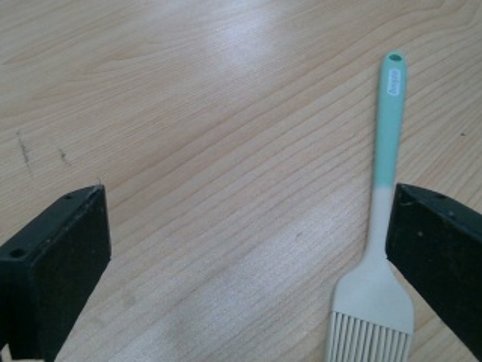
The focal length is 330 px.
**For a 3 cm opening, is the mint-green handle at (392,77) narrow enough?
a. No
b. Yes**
b

